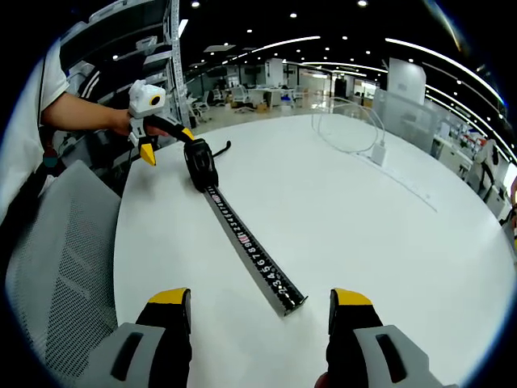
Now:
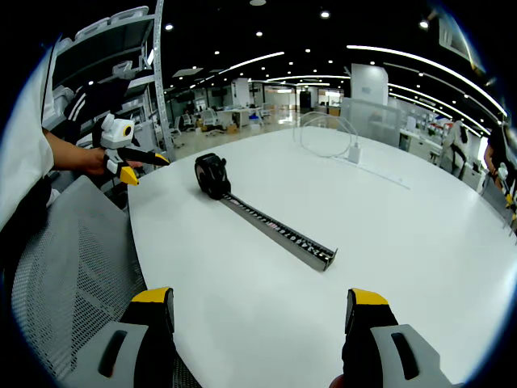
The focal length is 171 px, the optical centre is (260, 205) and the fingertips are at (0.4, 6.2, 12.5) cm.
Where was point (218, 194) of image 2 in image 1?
[202, 187]
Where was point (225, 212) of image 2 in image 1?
[204, 210]
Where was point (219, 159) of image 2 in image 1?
[207, 147]
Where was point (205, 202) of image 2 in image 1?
[189, 193]
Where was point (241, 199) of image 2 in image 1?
[225, 195]
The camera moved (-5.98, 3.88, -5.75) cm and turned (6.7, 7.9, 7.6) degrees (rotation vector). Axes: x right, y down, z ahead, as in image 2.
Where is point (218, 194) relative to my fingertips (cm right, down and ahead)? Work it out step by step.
Match in image 1: (202, 187)
Lens distortion: small
Corrected for the turn = (202, 187) rotated by (-6.7, -7.9, -7.6) degrees = (174, 216)
Disparity in x = 174 - 218 = -44 px
Pixels from centre = 174 - 260 = -86 px
Depth = (focal length · move right - pixels from centre · move ahead) / disparity = (171 · (-5.98) - (-86) · (-5.75)) / (-44) = (-1022.58 - 494.5) / (-44) = -1517.08 / (-44) = 34.5 cm
Right of the camera ≈ -8.8 cm
Down from the camera ≈ -2.2 cm
Offset = (right, down, depth) - fingertips = (-8.8, -2.2, 34.5) - (0.4, 6.2, 12.5) = (-9.2, -8.4, 22.0) cm
Is that point where the fingertips would close? no
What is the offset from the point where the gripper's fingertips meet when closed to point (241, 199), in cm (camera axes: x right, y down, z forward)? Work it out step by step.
Match in image 1: (225, 195)
Lens distortion: small
Corrected for the turn = (225, 195) rotated by (-6.7, -7.9, -7.6) degrees = (200, 222)
Disparity in x = 200 - 241 = -41 px
Pixels from centre = 200 - 260 = -60 px
Depth = (focal length · move right - pixels from centre · move ahead) / disparity = (171 · (-5.98) - (-60) · (-5.75)) / (-41) = (-1022.58 - 345) / (-41) = -1367.58 / (-41) = 33.4 cm
Right of the camera = (x - centre x) · depth / focal length = (241 - 260) · 33.4 / 171 = -3.7 cm
Down from the camera = (y - centre y) · depth / focal length = (199 - 205) · 33.4 / 171 = -1.2 cm
Offset = (right, down, depth) - fingertips = (-3.7, -1.2, 33.4) - (0.4, 6.2, 12.5) = (-4.1, -7.4, 20.9) cm
Is that point where the fingertips would close? no
